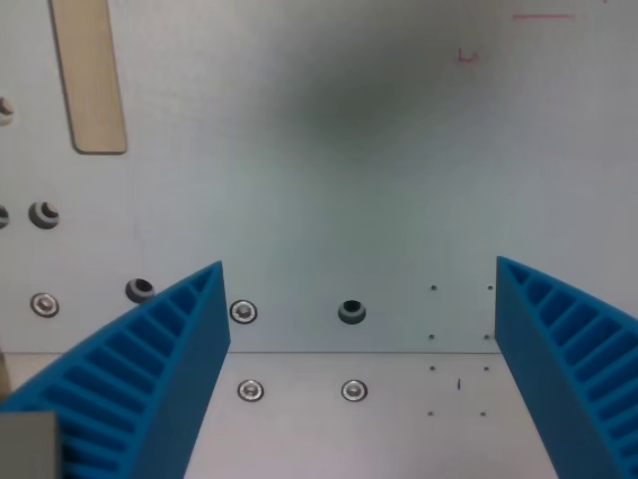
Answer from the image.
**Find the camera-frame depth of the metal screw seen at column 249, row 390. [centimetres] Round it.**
About 47 cm

